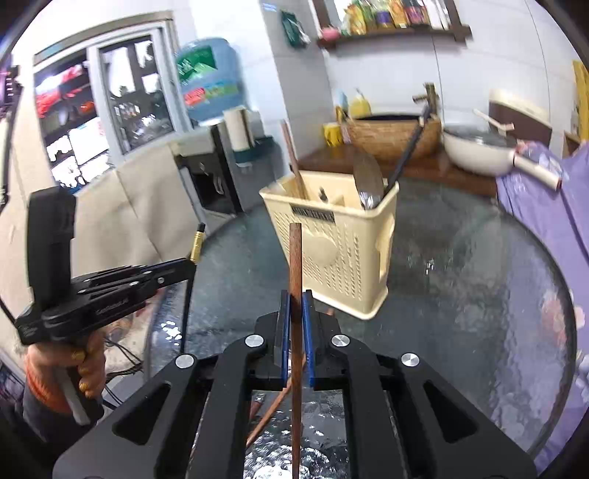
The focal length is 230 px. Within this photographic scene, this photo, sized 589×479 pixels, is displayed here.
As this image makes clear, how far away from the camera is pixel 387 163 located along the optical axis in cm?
69.3

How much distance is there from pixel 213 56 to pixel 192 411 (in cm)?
105.9

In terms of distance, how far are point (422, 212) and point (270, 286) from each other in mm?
350

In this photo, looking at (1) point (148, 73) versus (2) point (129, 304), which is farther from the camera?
(1) point (148, 73)

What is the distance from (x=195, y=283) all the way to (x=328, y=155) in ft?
2.480

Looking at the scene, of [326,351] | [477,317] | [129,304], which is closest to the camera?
[326,351]

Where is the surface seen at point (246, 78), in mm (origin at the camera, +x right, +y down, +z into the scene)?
(-219, -728, 834)

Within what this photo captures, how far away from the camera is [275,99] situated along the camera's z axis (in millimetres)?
832

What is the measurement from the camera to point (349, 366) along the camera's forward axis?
0.064 m

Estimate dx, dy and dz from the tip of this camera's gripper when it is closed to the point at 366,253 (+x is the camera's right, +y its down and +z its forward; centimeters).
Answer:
(6.6, -2.2, 7.2)

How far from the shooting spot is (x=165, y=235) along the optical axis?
40.44 inches

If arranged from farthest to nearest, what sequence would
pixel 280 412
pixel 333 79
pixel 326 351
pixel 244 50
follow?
pixel 333 79 > pixel 244 50 > pixel 280 412 > pixel 326 351

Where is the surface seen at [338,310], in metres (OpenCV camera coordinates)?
(0.059, 0.096, 0.287)

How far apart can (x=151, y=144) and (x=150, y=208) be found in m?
0.334

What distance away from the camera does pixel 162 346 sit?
0.282 meters

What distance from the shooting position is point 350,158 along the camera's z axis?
0.825m

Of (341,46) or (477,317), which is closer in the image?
(477,317)

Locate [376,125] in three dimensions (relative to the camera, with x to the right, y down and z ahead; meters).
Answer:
(0.265, -0.363, 0.638)

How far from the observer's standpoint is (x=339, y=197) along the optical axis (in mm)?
266

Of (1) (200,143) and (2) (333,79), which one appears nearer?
(1) (200,143)

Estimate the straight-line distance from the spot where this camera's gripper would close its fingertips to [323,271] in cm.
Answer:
14.1

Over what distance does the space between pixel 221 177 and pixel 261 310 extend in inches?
28.87

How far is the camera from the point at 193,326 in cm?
31.0

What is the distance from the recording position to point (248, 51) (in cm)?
73.6

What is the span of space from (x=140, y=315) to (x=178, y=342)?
307 mm

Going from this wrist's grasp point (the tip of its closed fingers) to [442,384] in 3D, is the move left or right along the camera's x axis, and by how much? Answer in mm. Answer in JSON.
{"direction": "right", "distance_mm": 45}

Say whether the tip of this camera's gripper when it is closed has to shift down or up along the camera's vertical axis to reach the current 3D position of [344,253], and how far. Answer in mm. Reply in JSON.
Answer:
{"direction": "up", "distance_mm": 21}
